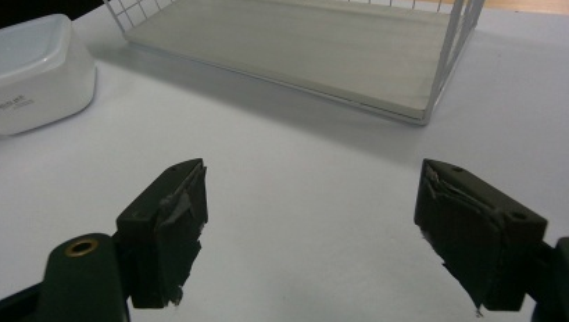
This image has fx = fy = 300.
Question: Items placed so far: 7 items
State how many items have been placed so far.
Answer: So far, 7 items have been placed.

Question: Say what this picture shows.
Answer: Two dark gripper fingers are held over a white surface, with a wire-sided basket with a flat base behind them and a white container at the left.

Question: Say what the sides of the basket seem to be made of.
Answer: White-coated metal wire

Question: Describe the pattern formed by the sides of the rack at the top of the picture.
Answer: The sides are an open grid of thin, pale wires.

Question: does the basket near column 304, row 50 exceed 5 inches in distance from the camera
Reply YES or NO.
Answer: YES

